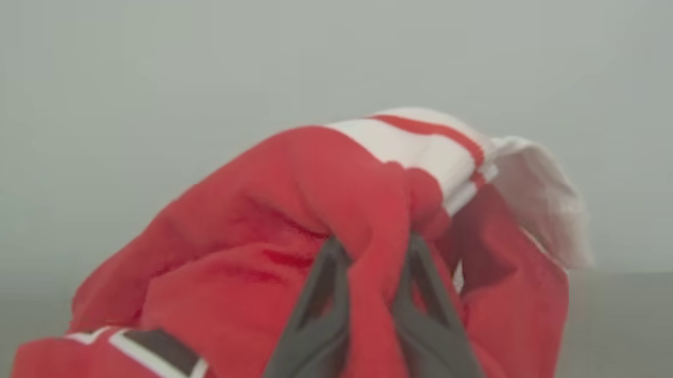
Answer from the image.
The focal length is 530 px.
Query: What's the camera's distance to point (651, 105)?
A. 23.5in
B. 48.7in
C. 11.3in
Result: A
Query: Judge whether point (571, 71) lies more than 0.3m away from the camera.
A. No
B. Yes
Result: B
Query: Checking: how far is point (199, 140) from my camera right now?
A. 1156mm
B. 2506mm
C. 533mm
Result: C
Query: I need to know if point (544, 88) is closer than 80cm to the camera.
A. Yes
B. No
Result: A
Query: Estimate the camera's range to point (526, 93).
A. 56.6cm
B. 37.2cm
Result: A
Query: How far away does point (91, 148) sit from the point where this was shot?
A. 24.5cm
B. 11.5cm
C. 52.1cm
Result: C
